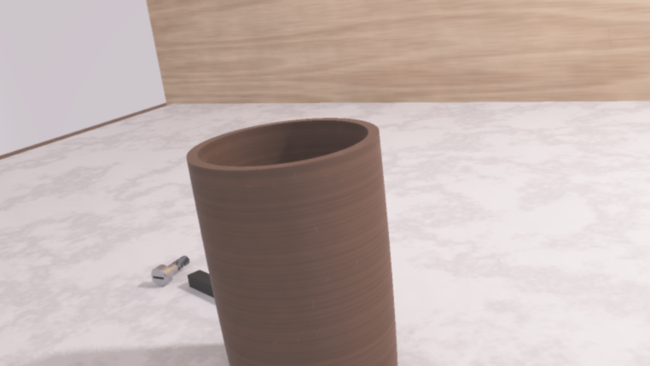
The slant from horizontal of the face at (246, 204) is 90°.
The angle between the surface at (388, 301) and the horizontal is 89°.
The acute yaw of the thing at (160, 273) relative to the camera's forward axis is 30°.
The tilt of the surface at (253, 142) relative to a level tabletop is 90°.
